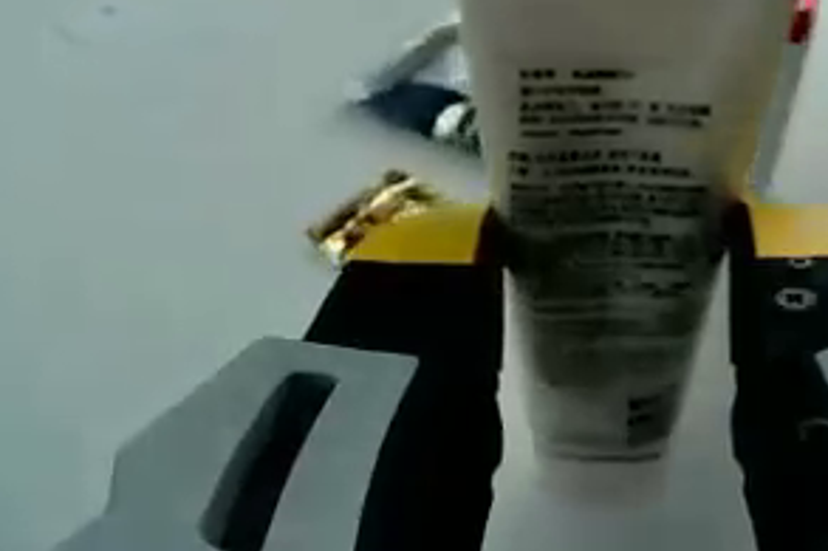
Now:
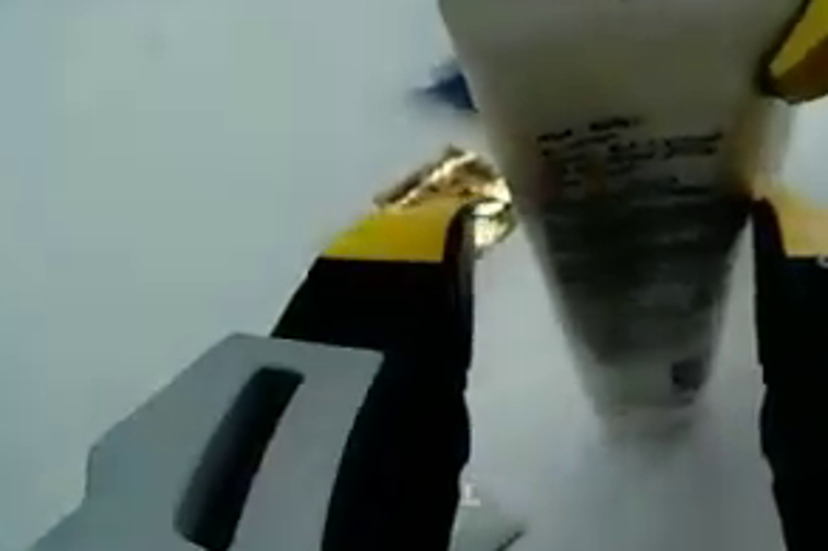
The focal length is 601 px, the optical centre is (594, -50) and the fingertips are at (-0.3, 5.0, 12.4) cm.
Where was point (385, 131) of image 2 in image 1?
[320, 150]
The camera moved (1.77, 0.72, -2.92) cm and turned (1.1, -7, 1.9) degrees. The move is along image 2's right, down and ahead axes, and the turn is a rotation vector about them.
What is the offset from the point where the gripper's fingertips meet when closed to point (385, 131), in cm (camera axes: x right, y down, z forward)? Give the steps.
Match in image 1: (320, 150)
Lens distortion: too large to triangulate
Estimated depth ≈ 32.5 cm
Right of the camera ≈ -12.2 cm
Down from the camera ≈ 10.6 cm
Offset = (right, down, depth) − fingertips = (-12.2, 10.6, 32.5) − (-0.3, 5.0, 12.4) = (-11.9, 5.6, 20.1) cm
Between the fingers? no
